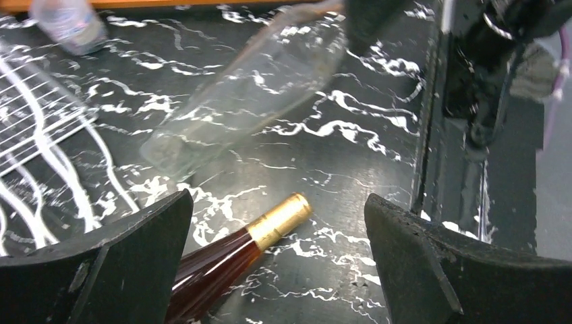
> Would translating the gripper in the image's +x direction increase its horizontal distance from the dark wine bottle?
Yes
> Hey, how would you shift the dark wine bottle at (213, 266) so it ends up where the gold cap at (280, 219) is? Use the camera's left/right, up/down and forward/back.
Right 0.058 metres, up 0.036 metres, forward 0.019 metres
